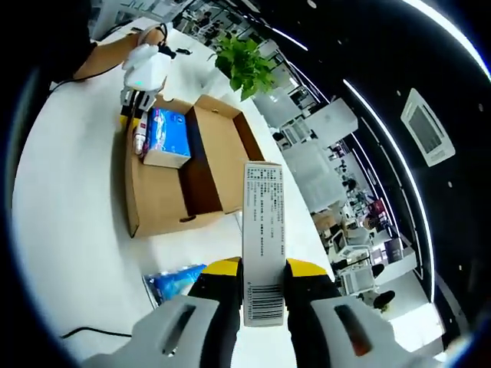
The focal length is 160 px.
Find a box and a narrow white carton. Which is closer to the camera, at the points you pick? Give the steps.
Box: at (166, 149), depth: about 27.9 cm
Narrow white carton: at (263, 212), depth: about 9.9 cm
Depths: 9.9 < 27.9
Answer: narrow white carton
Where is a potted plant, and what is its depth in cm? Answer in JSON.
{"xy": [239, 60], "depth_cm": 51.9}
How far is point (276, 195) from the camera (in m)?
0.103
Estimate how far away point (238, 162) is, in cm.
39.6
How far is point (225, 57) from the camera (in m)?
0.489
